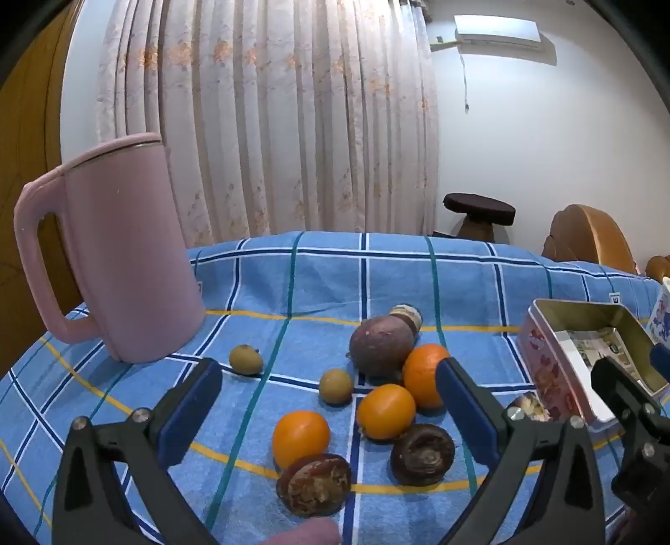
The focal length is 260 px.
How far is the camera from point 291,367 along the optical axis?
20.7cm

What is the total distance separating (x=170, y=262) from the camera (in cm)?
21.4

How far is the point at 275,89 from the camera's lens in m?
0.824

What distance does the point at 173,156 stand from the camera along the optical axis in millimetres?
643

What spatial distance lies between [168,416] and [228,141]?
0.920 meters

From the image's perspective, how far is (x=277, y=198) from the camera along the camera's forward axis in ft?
3.490

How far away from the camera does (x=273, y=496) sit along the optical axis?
111 mm

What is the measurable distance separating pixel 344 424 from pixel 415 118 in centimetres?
209.5

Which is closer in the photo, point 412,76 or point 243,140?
point 243,140

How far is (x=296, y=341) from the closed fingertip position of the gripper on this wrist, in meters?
0.108

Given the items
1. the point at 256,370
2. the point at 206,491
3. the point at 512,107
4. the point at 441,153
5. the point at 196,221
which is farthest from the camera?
the point at 441,153

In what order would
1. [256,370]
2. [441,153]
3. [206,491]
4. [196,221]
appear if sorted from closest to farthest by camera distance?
[206,491], [256,370], [196,221], [441,153]

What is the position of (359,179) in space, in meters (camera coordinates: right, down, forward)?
(0.178, -0.587, 1.314)

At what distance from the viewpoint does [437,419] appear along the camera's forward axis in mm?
155

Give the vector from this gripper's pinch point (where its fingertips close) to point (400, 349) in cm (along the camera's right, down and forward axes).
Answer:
(5.2, 1.0, 4.2)

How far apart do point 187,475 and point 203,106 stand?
3.275ft

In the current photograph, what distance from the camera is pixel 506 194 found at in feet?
5.902

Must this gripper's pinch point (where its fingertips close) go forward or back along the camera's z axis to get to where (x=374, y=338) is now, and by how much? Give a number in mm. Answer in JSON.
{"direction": "forward", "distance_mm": 46}

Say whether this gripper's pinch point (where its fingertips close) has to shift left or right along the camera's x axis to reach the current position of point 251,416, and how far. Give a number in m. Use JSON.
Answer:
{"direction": "left", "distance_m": 0.055}

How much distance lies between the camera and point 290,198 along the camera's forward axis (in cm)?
107.6

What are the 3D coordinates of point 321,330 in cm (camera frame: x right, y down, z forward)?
(-0.5, 4.2, 24.7)

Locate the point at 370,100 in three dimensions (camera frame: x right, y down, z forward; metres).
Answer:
(0.255, -1.095, 1.202)

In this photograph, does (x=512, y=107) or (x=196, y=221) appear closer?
(x=196, y=221)

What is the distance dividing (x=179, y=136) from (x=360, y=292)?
31.36 inches

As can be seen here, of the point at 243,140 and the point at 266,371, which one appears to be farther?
the point at 243,140

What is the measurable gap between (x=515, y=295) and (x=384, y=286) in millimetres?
154

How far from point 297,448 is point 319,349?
0.358ft
